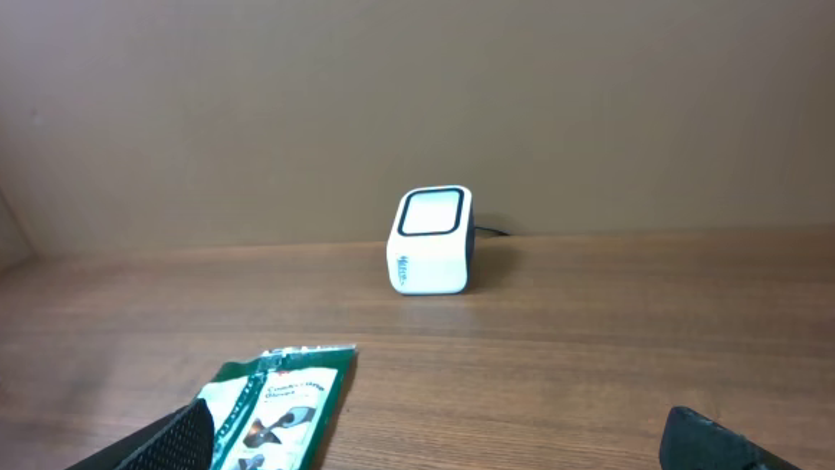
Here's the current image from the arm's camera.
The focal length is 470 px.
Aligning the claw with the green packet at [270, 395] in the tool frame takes 13.6 cm to the left and 18.7 cm down.
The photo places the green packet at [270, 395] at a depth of 37.6 cm.
